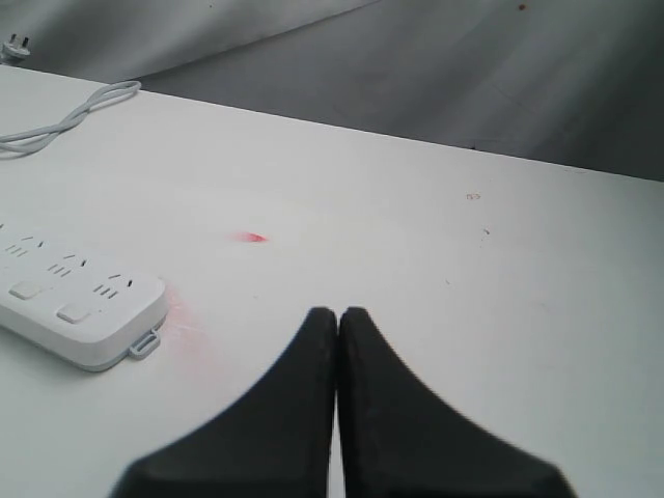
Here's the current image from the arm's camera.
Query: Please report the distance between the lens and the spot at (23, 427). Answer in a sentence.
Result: The camera sees the spot at (23, 427) at a depth of 28.6 centimeters.
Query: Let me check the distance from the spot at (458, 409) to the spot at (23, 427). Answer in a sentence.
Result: The spot at (458, 409) and the spot at (23, 427) are 25.5 centimeters apart.
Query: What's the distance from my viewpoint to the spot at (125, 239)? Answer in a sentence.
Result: The spot at (125, 239) lies at roughly 43.7 centimeters from the camera.
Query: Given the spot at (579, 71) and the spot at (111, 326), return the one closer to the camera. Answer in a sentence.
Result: Weighing the spot at (579, 71) against the spot at (111, 326) for camera distance, the nearer is the spot at (111, 326).
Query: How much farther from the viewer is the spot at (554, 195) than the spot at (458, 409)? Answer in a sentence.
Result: The spot at (554, 195) sits deeper in the scene than the spot at (458, 409), by 25.3 centimeters.
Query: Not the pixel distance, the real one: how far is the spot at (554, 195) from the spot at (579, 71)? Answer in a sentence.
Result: The spot at (554, 195) and the spot at (579, 71) are 38.3 centimeters apart.
